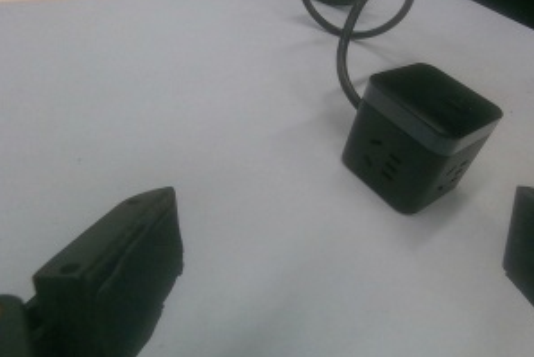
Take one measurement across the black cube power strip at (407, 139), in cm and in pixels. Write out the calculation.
Physical span ≈ 7.6 cm
Edges: (375, 188), (448, 78)
Span in pixels = √((448 − 375)² + (188 − 78)²) = 132 px
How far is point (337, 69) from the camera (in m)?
0.264
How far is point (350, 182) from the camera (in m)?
0.230
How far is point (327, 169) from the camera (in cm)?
23.3
